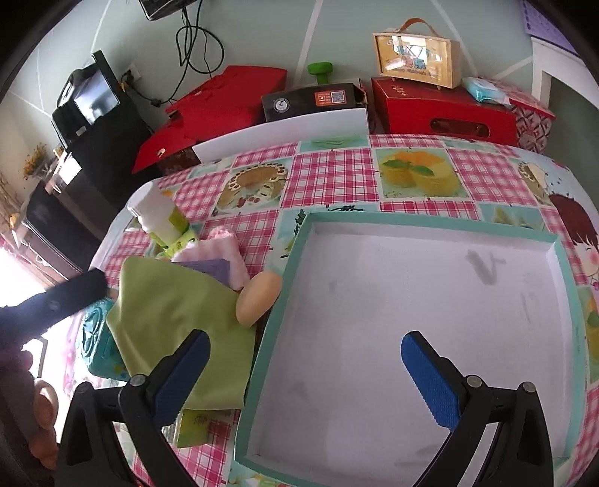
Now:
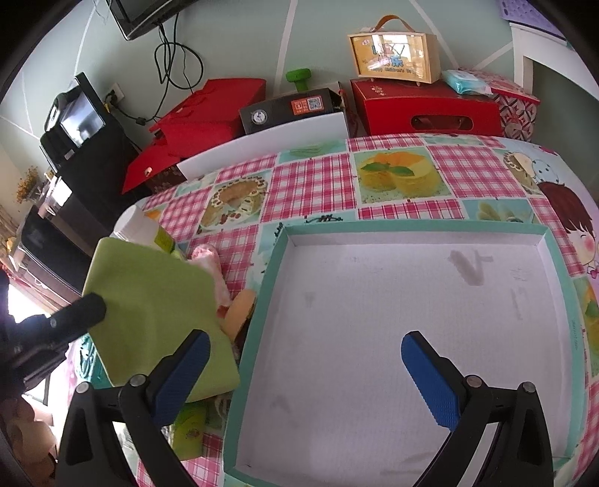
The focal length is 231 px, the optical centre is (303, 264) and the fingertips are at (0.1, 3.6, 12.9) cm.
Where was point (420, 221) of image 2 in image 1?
[440, 219]
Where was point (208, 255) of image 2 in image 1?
[227, 236]
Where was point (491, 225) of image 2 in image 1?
[505, 229]
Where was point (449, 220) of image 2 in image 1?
[467, 221]
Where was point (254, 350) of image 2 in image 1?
[273, 335]
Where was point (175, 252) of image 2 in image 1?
[189, 232]
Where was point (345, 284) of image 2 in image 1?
[367, 274]
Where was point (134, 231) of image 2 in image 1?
[148, 209]
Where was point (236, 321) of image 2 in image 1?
[255, 304]
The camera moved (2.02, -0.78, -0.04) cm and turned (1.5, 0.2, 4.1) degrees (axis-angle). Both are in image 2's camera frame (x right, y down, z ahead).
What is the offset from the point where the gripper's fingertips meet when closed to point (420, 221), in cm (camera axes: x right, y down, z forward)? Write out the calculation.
Same point in image 1: (440, 219)
Lens distortion: too large to triangulate
Depth by eye: about 18.4 cm
Right of the camera: about 10.4 cm
Down from the camera: about -3.8 cm
Offset = (right, down, depth) - fingertips = (10.4, -3.8, 18.4) - (0.1, 3.6, 12.9) = (10.3, -7.4, 5.5) cm
Is that point where the fingertips would close? no
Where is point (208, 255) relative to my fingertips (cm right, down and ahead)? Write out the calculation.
Same point in image 1: (227, 236)
Lens distortion: too large to triangulate
Depth by eye: about 23.8 cm
Right of the camera: about -10.4 cm
Down from the camera: about -0.9 cm
Offset = (right, down, depth) - fingertips = (-10.4, -0.9, 23.8) - (0.1, 3.6, 12.9) = (-10.5, -4.5, 10.9) cm
Is that point where the fingertips would close? no
